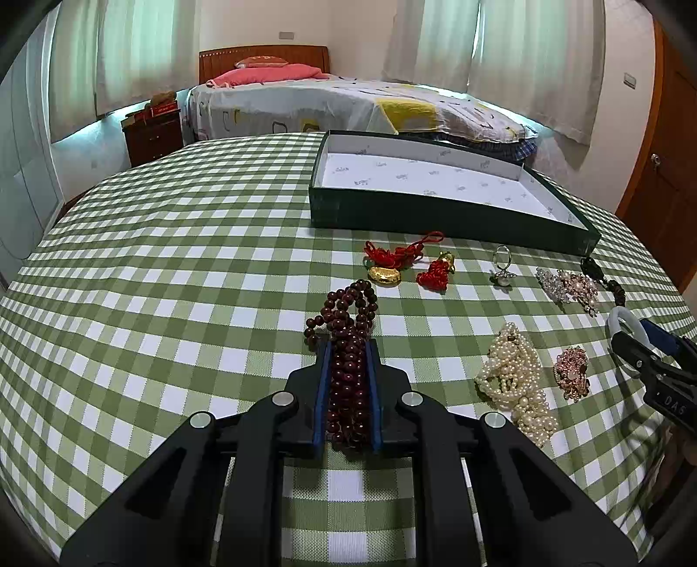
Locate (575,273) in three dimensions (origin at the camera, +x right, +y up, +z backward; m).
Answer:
(0.237, 0.009, -0.207)

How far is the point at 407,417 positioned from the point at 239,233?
0.192 m

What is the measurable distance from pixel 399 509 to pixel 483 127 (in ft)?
3.878

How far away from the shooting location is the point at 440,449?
0.174 feet

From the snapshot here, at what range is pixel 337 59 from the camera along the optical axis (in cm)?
208.7

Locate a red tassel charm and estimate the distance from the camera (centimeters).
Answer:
(405, 257), 18.4 centimeters

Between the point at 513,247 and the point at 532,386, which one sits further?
the point at 513,247

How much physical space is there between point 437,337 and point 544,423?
3.25 inches

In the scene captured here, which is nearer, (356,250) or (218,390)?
(218,390)

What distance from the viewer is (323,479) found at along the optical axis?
0.089 metres

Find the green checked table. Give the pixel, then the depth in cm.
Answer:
(174, 305), 14.7 cm

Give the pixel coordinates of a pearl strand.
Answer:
[514,380]

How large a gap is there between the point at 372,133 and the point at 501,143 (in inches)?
39.60

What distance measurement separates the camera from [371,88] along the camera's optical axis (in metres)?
0.813

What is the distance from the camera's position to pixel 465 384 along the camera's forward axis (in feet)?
0.411

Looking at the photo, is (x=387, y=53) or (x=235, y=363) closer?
(x=235, y=363)

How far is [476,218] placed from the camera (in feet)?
0.676

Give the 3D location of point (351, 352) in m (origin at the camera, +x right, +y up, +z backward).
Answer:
(0.001, -0.031, -0.117)

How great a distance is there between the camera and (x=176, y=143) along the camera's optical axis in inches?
60.10

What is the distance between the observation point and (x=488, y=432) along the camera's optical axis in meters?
0.056
